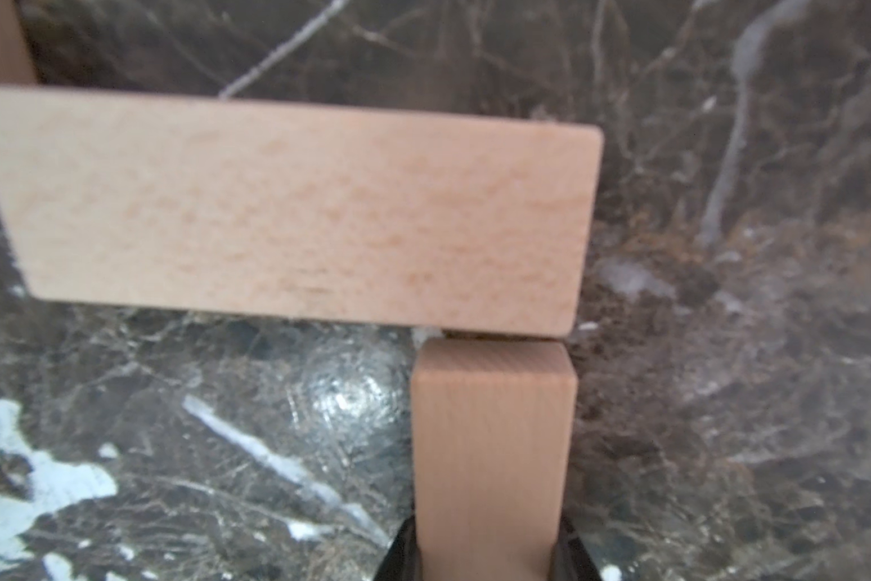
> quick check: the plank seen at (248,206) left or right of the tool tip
left
